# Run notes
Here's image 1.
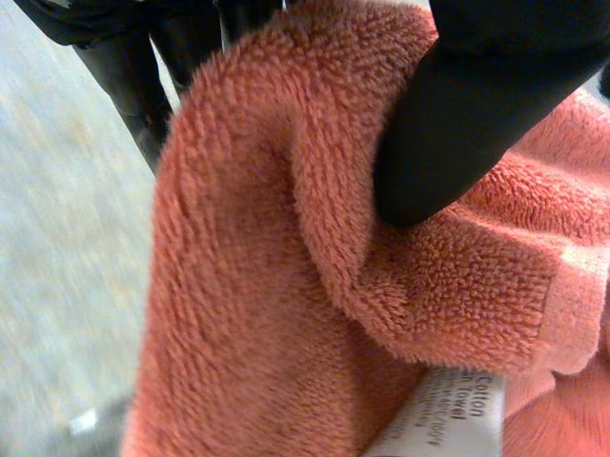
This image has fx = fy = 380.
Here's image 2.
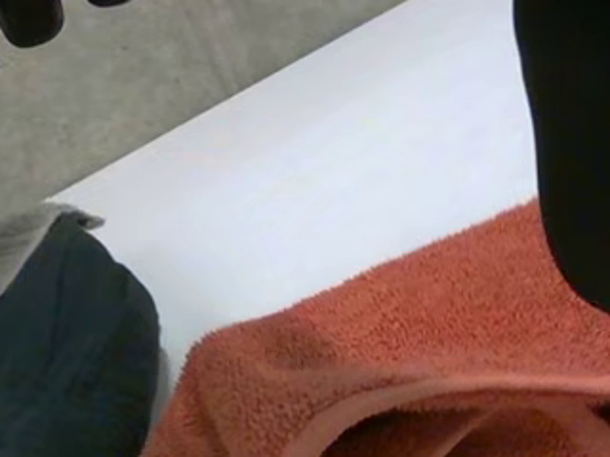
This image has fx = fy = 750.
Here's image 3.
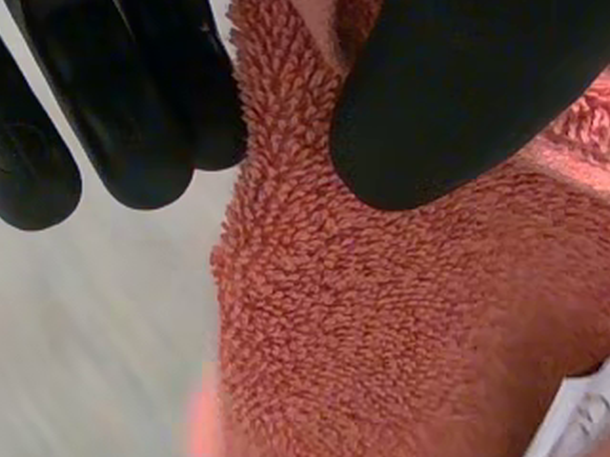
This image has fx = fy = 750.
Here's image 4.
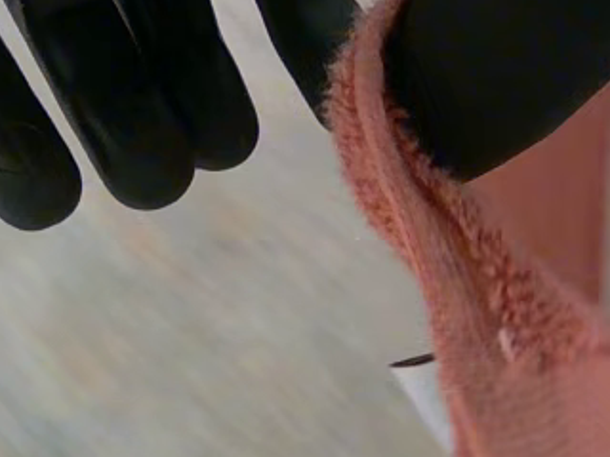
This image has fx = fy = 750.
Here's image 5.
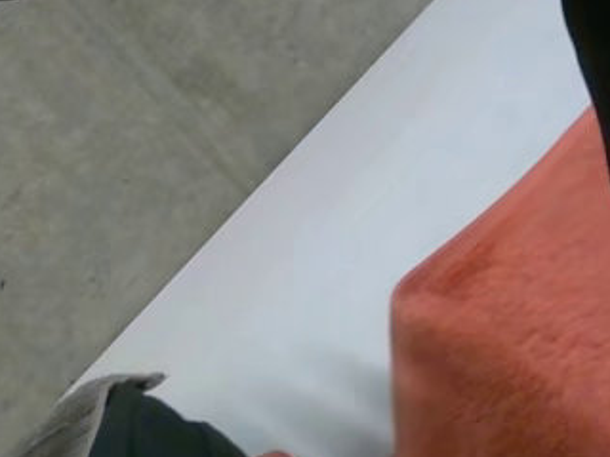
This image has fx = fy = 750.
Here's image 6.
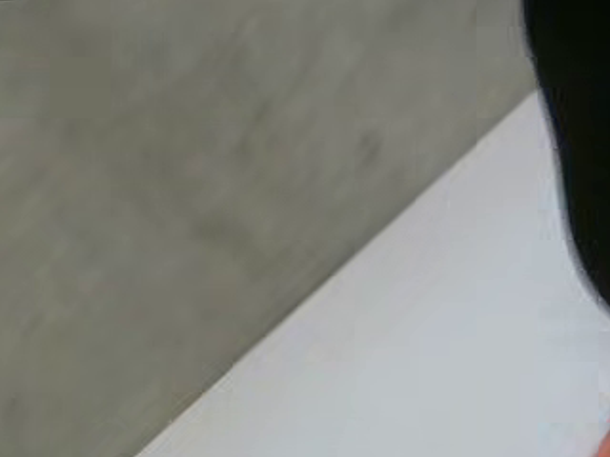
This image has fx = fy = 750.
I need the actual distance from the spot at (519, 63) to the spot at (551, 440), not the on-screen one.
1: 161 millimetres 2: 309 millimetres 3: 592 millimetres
3

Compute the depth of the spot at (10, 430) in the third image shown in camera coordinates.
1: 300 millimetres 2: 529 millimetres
2

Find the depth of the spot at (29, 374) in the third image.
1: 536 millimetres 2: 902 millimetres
1

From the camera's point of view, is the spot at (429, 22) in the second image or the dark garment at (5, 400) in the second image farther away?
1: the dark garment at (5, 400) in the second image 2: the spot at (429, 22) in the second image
2

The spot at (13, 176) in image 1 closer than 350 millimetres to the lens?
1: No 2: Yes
1

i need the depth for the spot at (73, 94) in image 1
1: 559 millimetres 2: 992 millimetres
1

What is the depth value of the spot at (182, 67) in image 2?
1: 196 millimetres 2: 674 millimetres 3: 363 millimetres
2

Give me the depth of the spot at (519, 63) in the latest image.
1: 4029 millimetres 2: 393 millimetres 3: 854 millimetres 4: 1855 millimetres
3

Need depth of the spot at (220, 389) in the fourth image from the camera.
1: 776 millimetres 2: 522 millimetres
2

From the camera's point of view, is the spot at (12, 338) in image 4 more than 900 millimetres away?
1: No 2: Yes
1

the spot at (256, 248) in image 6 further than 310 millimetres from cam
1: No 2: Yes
2

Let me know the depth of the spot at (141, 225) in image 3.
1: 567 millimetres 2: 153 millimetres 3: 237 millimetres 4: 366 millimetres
1

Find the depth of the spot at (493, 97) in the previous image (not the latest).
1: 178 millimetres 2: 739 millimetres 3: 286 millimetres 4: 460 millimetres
4

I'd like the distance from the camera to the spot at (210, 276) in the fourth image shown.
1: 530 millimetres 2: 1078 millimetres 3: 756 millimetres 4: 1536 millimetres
1

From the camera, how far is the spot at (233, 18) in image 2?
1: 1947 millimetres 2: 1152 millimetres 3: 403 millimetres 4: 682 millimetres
4

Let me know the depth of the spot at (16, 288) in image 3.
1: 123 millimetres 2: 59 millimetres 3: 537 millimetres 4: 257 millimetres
3

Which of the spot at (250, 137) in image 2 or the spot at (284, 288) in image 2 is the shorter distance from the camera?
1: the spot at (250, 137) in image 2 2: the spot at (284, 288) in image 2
2

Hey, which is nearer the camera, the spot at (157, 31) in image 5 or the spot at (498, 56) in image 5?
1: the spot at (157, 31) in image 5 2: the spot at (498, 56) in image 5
2

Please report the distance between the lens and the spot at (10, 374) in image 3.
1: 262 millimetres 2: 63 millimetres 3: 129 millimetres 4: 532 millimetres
4

